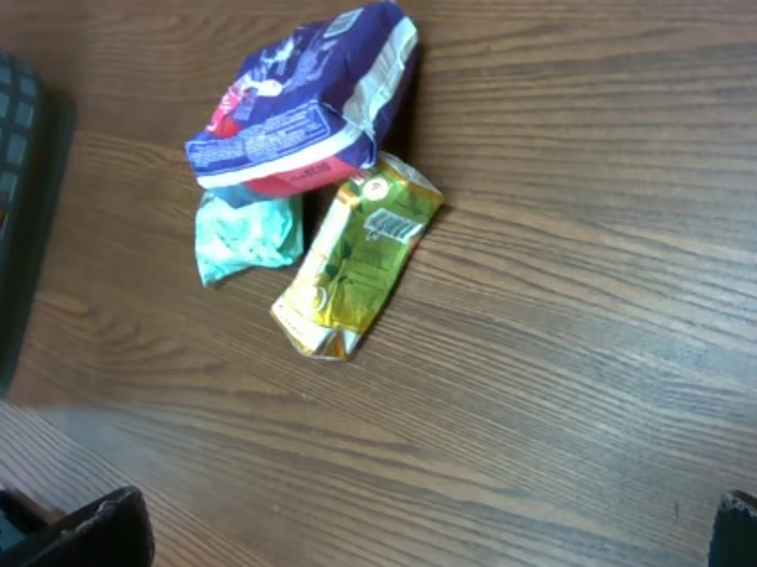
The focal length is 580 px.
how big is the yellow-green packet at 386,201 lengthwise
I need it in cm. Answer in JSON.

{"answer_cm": 13.4}

